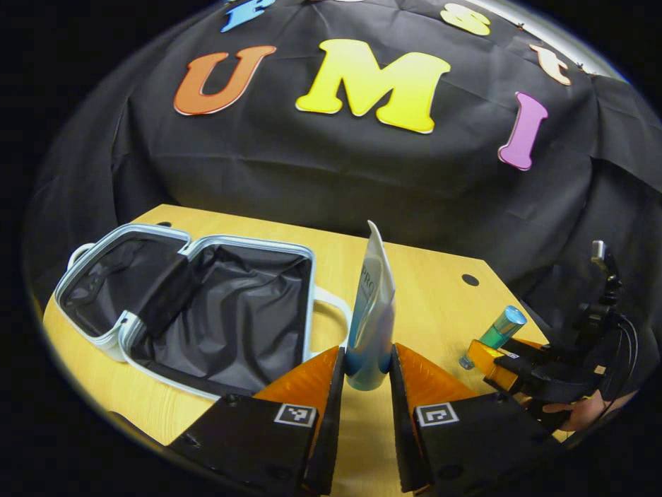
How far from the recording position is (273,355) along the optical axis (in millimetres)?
254

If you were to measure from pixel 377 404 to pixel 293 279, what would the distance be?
26.9cm

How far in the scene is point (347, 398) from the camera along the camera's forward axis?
0.215m

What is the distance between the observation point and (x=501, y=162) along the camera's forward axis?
1.505 feet

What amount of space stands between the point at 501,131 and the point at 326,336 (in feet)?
2.294

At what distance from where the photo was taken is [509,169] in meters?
0.465

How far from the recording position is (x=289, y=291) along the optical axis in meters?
0.374

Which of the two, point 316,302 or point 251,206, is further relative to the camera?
point 251,206

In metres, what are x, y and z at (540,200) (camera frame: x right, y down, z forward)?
(0.677, -0.192, 0.492)

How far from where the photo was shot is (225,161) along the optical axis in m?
0.537

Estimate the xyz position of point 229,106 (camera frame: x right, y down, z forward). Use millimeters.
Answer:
(-301, -433, 455)

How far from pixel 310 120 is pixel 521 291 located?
96.7cm

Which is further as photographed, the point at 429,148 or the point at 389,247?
the point at 389,247

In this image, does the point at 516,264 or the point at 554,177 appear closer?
the point at 554,177

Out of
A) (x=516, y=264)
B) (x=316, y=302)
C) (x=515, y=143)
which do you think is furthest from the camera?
(x=516, y=264)

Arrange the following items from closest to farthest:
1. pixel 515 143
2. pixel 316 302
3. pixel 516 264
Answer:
pixel 316 302, pixel 515 143, pixel 516 264

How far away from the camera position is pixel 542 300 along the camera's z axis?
57.0 centimetres

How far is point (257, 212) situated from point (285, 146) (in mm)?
220

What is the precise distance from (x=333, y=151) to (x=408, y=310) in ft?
1.439

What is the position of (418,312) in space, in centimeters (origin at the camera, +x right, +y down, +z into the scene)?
(15.7, 13.3, 37.5)

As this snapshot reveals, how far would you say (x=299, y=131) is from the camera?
19.17 inches

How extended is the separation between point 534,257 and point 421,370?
812 millimetres

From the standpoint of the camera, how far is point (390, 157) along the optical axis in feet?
1.638
